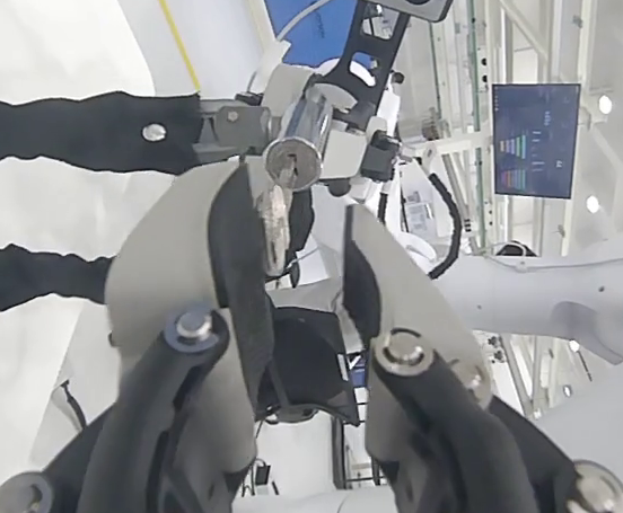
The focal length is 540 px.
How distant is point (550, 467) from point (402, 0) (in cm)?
25.5

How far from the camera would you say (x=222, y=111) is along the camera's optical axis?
0.212 m

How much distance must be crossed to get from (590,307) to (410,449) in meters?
0.506

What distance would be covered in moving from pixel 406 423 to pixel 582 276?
0.510 metres

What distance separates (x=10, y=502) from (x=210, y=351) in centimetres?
3.3

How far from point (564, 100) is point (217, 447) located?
12.785ft

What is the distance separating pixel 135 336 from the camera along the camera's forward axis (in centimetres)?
9.7

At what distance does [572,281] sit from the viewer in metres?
0.532

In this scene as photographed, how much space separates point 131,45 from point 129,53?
0.62 inches

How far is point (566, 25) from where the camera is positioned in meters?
4.517

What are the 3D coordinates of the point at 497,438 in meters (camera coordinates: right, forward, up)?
(0.026, 0.078, -0.025)

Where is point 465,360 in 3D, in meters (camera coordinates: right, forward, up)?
(0.026, 0.093, -0.017)

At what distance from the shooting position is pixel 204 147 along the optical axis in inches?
8.56

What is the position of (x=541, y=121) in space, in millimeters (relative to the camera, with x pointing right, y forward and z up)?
(1542, 3541, 905)

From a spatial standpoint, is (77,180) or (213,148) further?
(77,180)

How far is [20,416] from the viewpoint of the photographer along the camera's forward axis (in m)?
0.347

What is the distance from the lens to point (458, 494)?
0.071 meters

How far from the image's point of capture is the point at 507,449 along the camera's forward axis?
7.7 cm

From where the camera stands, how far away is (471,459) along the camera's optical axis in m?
0.074
